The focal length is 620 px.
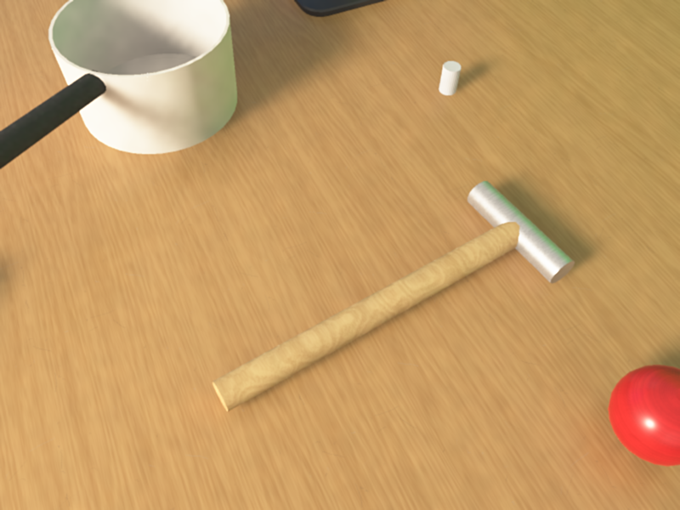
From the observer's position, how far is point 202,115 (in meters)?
0.61

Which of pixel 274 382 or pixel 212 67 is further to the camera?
pixel 212 67

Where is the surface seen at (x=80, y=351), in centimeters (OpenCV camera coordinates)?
(-20.6, 7.6, 49.1)

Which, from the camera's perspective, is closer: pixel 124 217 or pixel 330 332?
pixel 330 332

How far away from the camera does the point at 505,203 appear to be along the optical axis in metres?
0.56

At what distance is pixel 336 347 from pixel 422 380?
0.07 meters

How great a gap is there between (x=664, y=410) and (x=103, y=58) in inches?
24.96

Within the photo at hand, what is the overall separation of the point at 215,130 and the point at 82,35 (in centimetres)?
17.1

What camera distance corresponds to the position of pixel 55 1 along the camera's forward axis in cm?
78.4

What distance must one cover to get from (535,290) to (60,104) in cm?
43.0

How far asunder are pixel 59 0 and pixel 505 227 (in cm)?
63.0

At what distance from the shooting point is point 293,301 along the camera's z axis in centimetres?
52.4

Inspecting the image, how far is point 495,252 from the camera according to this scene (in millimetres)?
536

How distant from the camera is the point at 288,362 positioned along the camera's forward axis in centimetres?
46.4

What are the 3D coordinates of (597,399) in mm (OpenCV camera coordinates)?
(198, 111, 477)

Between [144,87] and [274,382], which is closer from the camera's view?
[274,382]

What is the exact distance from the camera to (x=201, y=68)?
575mm

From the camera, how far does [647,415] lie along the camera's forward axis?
412 mm

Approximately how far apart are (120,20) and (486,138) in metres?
0.41

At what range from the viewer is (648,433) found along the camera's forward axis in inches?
16.18

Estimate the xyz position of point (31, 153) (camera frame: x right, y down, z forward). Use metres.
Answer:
(-0.309, -0.102, 0.621)
